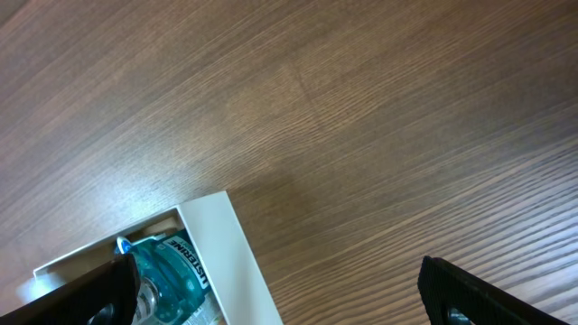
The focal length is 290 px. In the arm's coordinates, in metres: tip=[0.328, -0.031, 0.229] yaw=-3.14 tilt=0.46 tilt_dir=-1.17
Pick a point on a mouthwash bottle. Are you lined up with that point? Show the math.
Mouthwash bottle: at (175, 288)
Going straight down, the gripper lands at: (327, 190)
Error right in the picture ≈ -0.112 m
Error up in the picture ≈ -0.068 m
Picture right, in the arm's axes = (cos(yaw), sin(yaw)) = (cos(-3.14), sin(-3.14)) = (-1.000, -0.002)
Picture up, in the arm's axes = (-sin(yaw), cos(yaw)) = (0.002, -1.000)
Move = error right × picture right + error up × picture up = -0.112 × (-1.000, -0.002) + (-0.068) × (0.002, -1.000) = (0.112, 0.068) m
Target = tip + move = (0.328, -0.031) + (0.112, 0.068) = (0.440, 0.037) m
Length of the move = √(0.112² + 0.068²) = 0.131 m
Lined up (within 0.02 m)? 0.131 ≥ 0.02, so no
